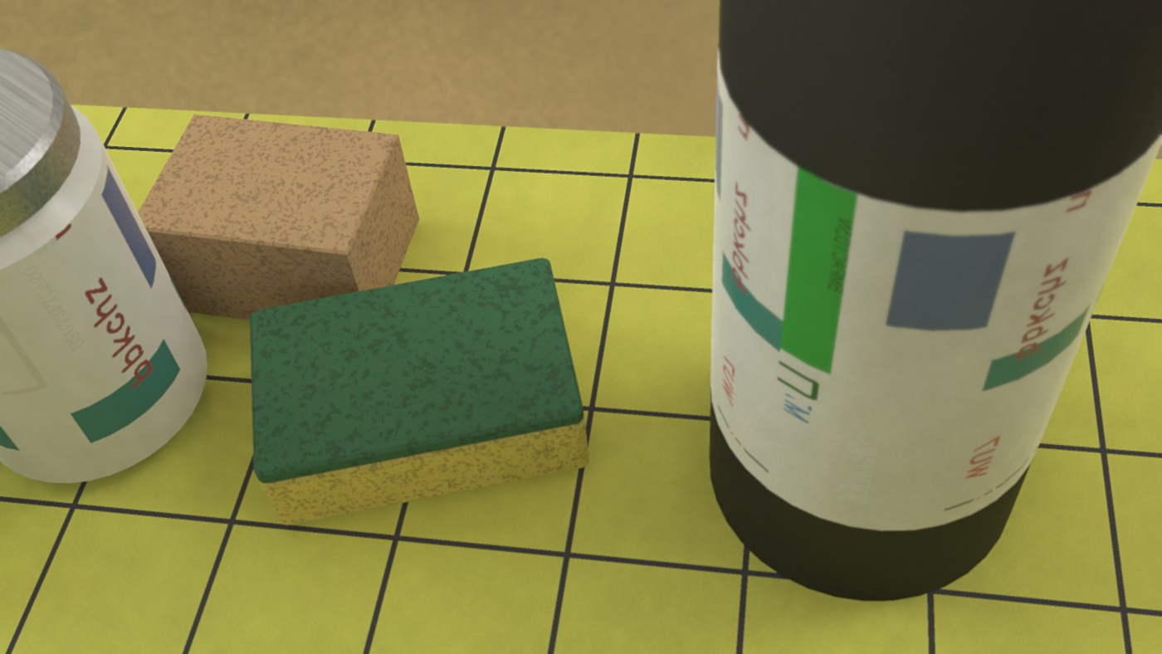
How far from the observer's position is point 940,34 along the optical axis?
192mm

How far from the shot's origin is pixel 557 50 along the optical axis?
5.688ft

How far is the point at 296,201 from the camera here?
0.393 metres

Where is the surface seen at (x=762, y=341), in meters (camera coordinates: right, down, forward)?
(0.040, 0.003, 0.279)

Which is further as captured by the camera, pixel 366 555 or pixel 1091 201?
pixel 366 555

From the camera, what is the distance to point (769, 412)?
0.295m

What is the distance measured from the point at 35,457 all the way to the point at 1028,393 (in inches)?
10.80

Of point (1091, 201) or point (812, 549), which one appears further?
point (812, 549)

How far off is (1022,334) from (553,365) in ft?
0.479

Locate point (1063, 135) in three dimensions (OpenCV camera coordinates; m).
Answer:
(0.080, -0.032, 0.208)

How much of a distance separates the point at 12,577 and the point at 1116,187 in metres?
0.313

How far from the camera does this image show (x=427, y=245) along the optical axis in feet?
1.426

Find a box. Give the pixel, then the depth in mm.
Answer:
(279, 213), 390 mm

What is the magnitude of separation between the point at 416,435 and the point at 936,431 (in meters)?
0.145

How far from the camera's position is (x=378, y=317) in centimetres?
37.7

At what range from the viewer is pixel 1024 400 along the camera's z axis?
277mm

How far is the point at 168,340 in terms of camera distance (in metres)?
0.369
